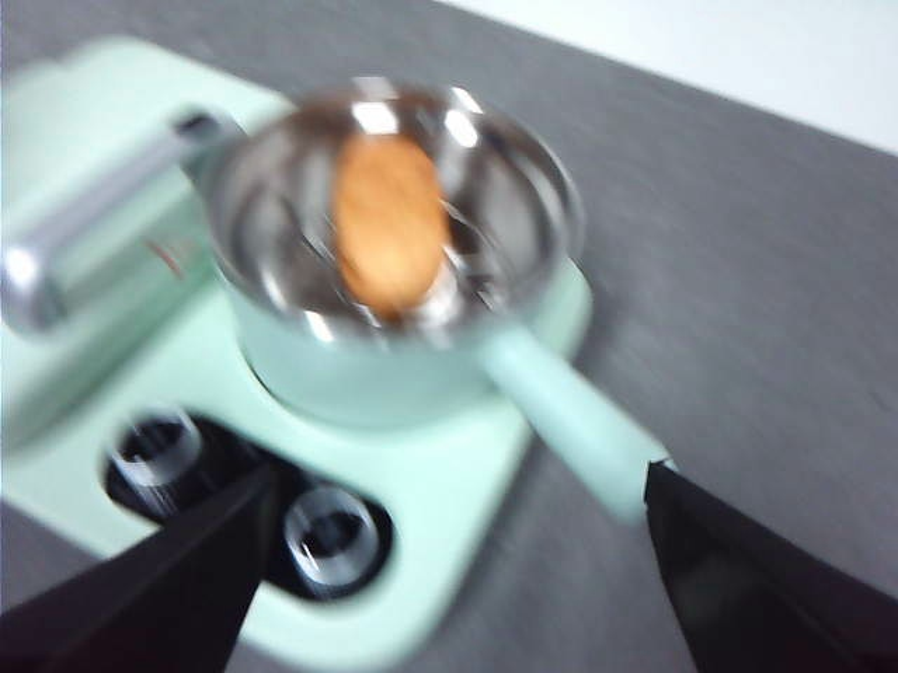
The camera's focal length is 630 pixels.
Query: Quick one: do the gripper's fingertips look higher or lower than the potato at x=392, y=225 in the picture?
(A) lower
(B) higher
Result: (A) lower
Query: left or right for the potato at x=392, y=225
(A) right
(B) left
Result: (B) left
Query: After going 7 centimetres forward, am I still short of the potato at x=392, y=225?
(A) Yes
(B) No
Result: (A) Yes
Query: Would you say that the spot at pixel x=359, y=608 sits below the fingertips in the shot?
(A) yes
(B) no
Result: (A) yes
